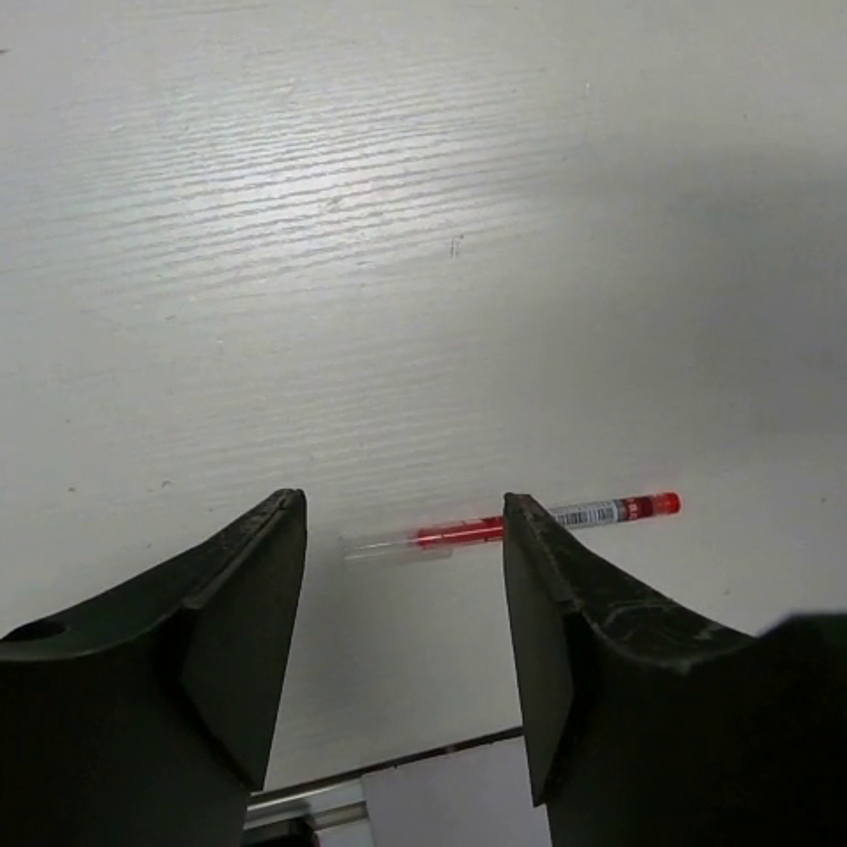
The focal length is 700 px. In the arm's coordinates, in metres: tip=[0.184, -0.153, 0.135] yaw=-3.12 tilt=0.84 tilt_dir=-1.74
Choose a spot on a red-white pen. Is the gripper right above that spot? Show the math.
Red-white pen: at (426, 542)
Where the gripper would land: (350, 451)
Error right in the image ≈ 0.030 m
Error up in the image ≈ -0.038 m
Image right, in the arm's axes = (cos(yaw), sin(yaw)) = (cos(-3.12), sin(-3.12)) = (-1.000, -0.022)
Image up, in the arm's axes = (-sin(yaw), cos(yaw)) = (0.022, -1.000)
Move = error right · image right + error up · image up = 0.030 · (-1.000, -0.022) + (-0.038) · (0.022, -1.000) = (-0.031, 0.037) m
New position = tip + move = (0.184, -0.153) + (-0.031, 0.037) = (0.153, -0.116) m
Distance to move = √((-0.031)² + 0.037²) = 0.048 m
Lined up (within 0.02 m)? 0.048 ≥ 0.02, so no
